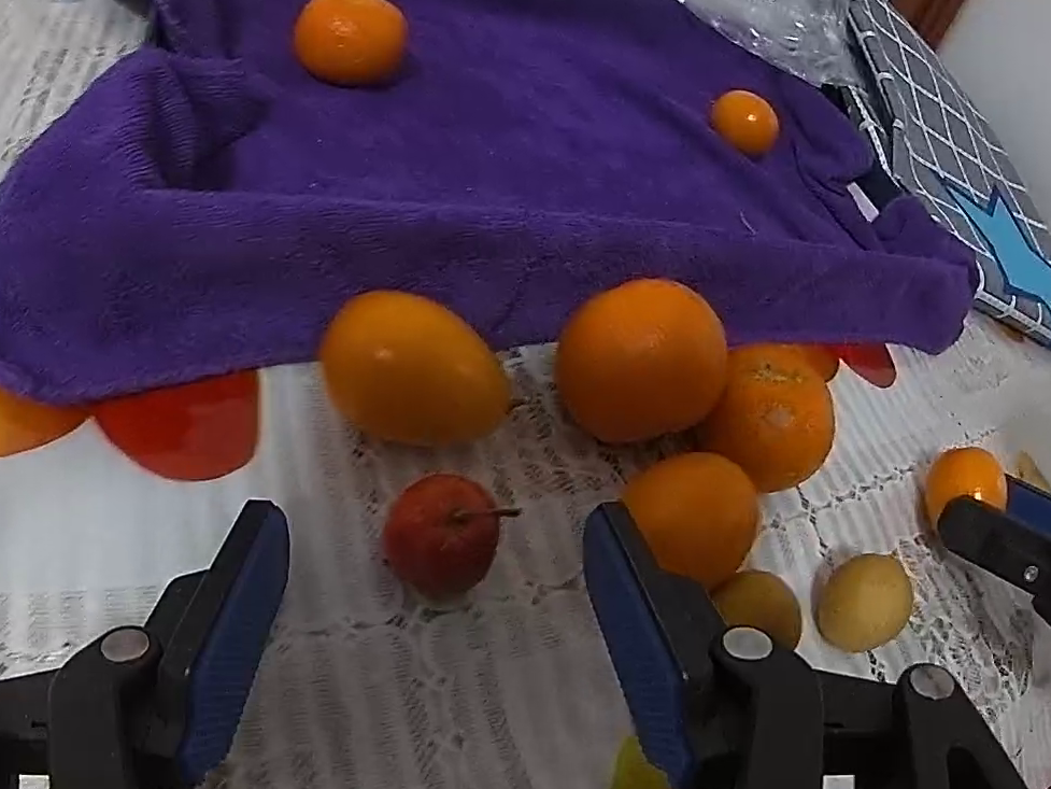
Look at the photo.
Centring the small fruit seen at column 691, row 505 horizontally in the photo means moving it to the left.
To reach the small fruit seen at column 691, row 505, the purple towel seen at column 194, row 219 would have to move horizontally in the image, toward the right.
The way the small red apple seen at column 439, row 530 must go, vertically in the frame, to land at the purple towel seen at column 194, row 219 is up.
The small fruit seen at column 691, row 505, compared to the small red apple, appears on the right side in the image.
